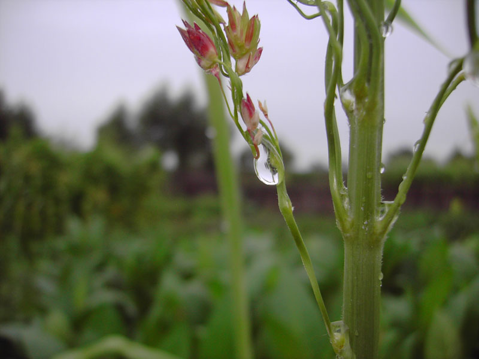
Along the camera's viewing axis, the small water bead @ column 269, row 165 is 5cm out.
